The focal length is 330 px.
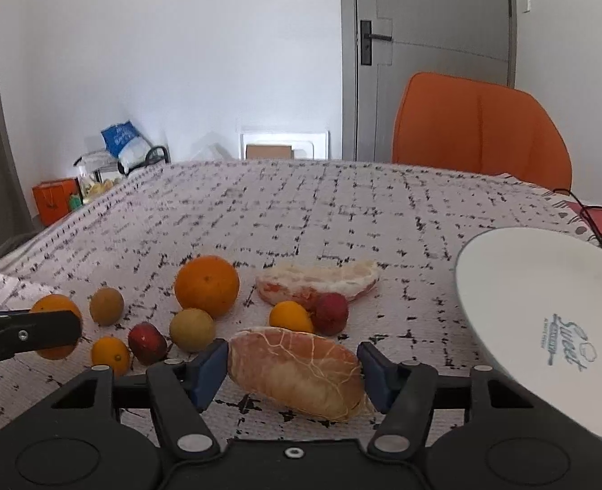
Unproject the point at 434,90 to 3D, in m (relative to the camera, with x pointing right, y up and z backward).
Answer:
(0.294, 0.343, -0.643)

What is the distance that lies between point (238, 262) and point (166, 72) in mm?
1773

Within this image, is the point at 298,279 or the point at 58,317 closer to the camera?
the point at 58,317

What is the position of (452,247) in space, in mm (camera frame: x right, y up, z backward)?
(136, -1, -279)

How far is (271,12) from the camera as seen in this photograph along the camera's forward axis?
53.22 inches

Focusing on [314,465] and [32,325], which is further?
[32,325]

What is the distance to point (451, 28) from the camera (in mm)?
1240

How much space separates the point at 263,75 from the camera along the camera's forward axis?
152.8 cm

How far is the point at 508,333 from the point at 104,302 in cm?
26.9

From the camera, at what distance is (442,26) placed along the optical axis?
1245 mm

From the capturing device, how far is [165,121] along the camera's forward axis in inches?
67.78

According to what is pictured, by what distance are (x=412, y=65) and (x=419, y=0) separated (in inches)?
13.78

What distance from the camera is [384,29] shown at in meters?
1.310

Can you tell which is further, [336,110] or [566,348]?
[336,110]

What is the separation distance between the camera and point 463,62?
51.74 inches

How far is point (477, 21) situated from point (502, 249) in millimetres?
1619

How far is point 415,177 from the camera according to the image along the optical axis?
43.1cm

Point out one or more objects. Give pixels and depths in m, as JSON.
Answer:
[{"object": "peeled pomelo segment", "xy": [298, 375], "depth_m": 0.121}, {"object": "tablecloth", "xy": [330, 204], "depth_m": 0.355}]
